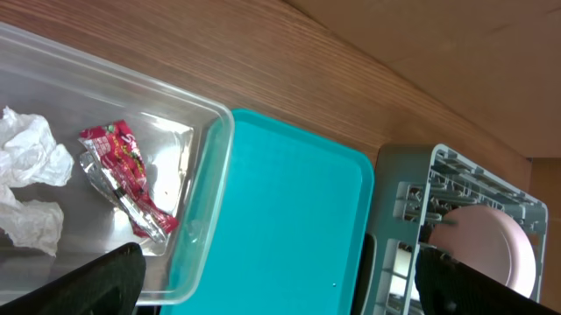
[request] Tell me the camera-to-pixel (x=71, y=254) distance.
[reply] 11.5 inches or so.
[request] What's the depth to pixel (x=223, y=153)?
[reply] It's 11.1 inches away.
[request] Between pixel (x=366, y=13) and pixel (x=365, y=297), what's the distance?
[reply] About 17.9 inches apart.
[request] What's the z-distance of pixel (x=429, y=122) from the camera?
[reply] Roughly 24.9 inches from the viewpoint.
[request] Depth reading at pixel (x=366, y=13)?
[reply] 16.5 inches or so.
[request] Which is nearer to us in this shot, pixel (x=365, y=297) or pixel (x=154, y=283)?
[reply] That would be pixel (x=154, y=283).
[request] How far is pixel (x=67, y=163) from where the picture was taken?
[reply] About 11.0 inches.
